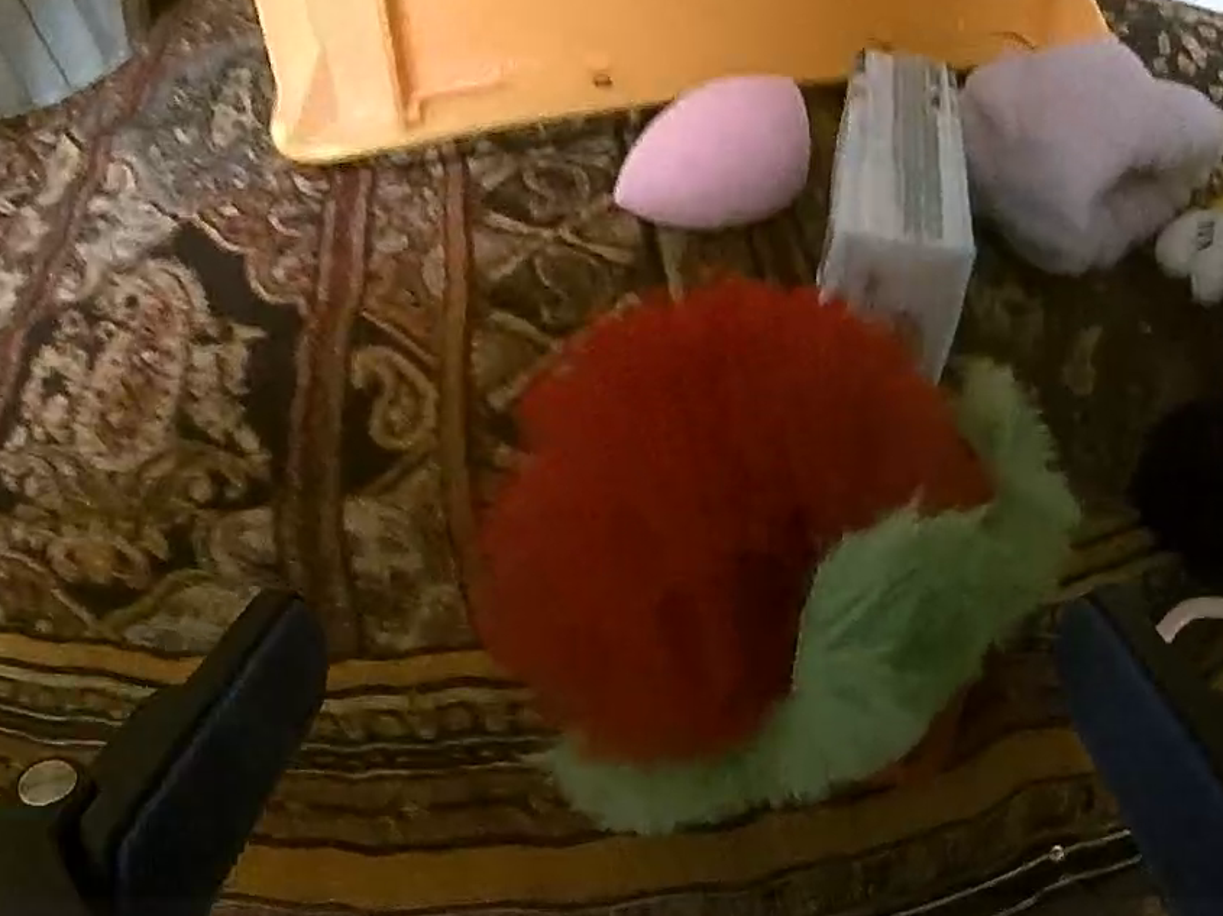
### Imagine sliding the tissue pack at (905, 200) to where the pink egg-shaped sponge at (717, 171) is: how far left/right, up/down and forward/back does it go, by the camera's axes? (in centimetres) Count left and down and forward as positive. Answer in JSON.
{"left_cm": 3.4, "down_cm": -1.5, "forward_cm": 5.5}

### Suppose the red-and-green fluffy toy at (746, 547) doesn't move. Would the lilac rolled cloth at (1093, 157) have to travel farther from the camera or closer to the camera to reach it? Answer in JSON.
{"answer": "closer"}

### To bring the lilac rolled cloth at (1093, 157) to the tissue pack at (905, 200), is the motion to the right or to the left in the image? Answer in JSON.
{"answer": "left"}

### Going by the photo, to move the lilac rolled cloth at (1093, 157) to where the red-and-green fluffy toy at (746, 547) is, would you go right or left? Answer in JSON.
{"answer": "left"}

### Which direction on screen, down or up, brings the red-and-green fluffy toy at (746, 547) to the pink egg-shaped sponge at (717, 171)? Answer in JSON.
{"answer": "up"}

